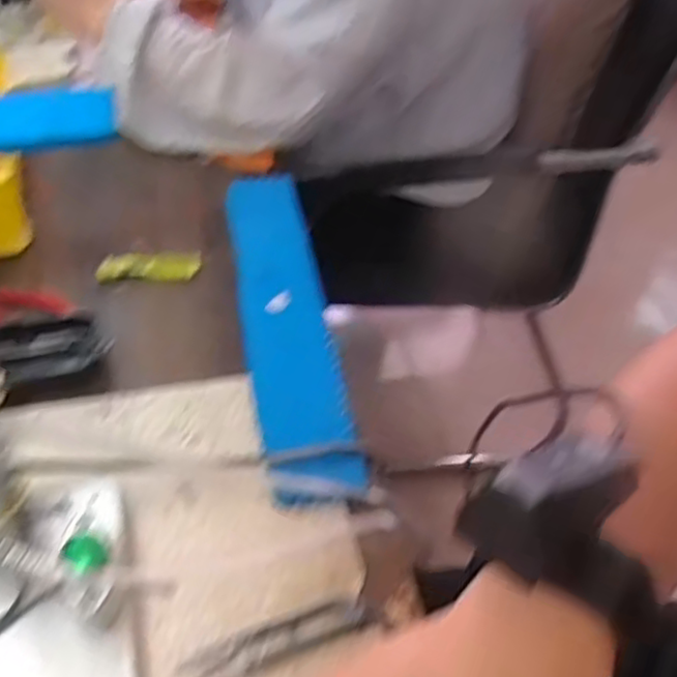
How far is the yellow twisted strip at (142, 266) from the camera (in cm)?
58.2
